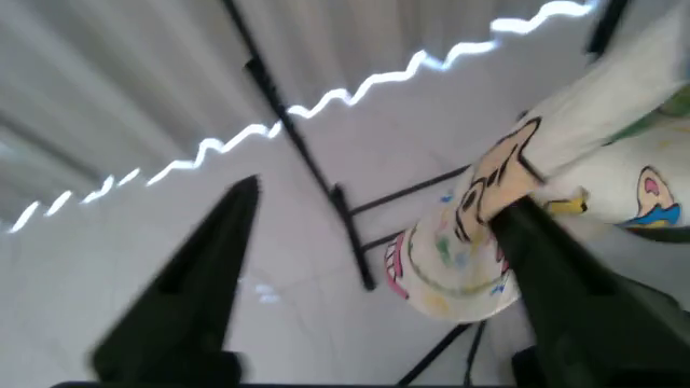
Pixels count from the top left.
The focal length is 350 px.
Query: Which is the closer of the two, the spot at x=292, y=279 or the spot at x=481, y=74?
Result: spot at x=292, y=279
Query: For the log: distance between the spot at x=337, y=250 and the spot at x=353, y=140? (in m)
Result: 0.42
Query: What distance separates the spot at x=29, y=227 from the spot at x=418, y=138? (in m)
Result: 1.61
